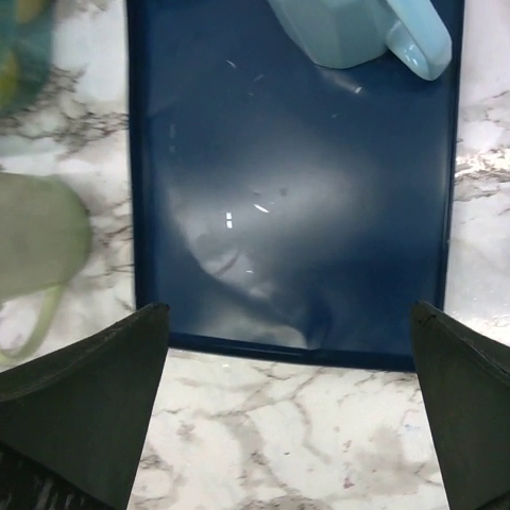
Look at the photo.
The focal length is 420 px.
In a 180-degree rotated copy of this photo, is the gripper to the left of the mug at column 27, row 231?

Yes

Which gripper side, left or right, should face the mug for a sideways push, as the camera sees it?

Left

